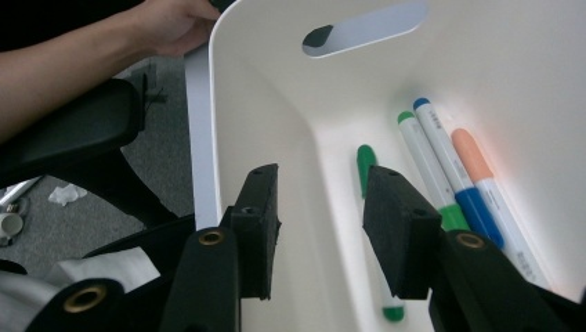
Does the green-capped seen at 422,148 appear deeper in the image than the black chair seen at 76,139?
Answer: nope
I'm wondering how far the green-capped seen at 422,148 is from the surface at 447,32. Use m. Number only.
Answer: 0.086
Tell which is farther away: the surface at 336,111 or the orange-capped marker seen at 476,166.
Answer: surface at 336,111
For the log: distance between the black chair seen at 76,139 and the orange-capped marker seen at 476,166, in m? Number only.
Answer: 0.364
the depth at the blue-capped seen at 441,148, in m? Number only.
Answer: 0.238
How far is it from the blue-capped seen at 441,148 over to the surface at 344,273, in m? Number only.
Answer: 0.124
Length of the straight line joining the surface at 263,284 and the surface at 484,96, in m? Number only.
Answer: 0.229
